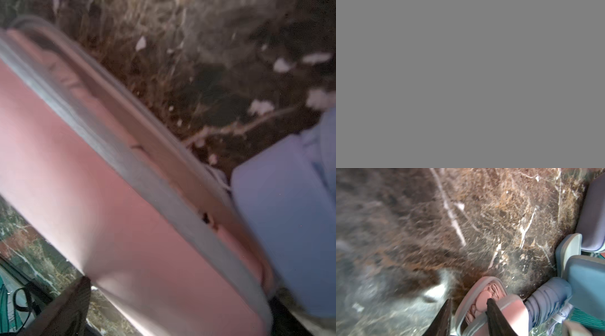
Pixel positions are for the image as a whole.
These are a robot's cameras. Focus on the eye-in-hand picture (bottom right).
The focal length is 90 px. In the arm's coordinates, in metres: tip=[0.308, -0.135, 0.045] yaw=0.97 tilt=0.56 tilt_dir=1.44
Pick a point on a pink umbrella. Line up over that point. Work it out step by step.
Pink umbrella: pixel (483, 297)
Where the gripper would land: (456, 286)
Gap right in the image ~ 0.024 m
Gap up in the image ~ -0.008 m
Image right, in the arm's axes = (cos(yaw), sin(yaw)) = (cos(0.97), sin(0.97)) = (0.565, 0.825)
Image up, in the arm's axes = (-sin(yaw), cos(yaw)) = (-0.825, 0.565)
Move = gap right * image right + gap up * image up = 0.024 * (0.565, 0.825) + (-0.008) * (-0.825, 0.565) = (0.020, 0.015) m
Goal = tip + move = (0.308, -0.135) + (0.020, 0.015) = (0.328, -0.120) m
Distance to move = sqrt(0.020**2 + 0.015**2) = 0.025 m
Lined up before the move (within 0.02 m)? 0.025 >= 0.02, so no
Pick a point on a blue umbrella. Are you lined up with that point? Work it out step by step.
Blue umbrella: pixel (547, 299)
Where the gripper would land: (456, 286)
Gap right in the image ~ 0.192 m
Gap up in the image ~ -0.072 m
Image right, in the arm's axes = (cos(yaw), sin(yaw)) = (cos(0.97), sin(0.97)) = (0.565, 0.825)
Image up, in the arm's axes = (-sin(yaw), cos(yaw)) = (-0.825, 0.565)
Move = gap right * image right + gap up * image up = 0.192 * (0.565, 0.825) + (-0.072) * (-0.825, 0.565) = (0.168, 0.118) m
Goal = tip + move = (0.308, -0.135) + (0.168, 0.118) = (0.476, -0.017) m
Distance to move = sqrt(0.168**2 + 0.118**2) = 0.205 m
Lined up (within 0.02 m)? 0.205 >= 0.02, so no
